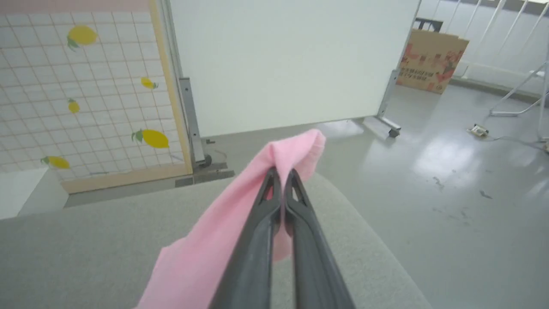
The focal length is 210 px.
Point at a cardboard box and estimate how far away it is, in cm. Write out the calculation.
Pixel: (435, 49)
Edge pixels: (426, 90), (438, 33)
Size in the image = sqrt((438 - 426)^2 + (90 - 33)^2) = 58 px
True size: about 50.6 cm
Depth = focal length * true size / size in the image = 210 * 50.6 / 58 = 183.2 cm
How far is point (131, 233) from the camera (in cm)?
30.5
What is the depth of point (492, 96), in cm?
205.5
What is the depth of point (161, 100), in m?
0.711
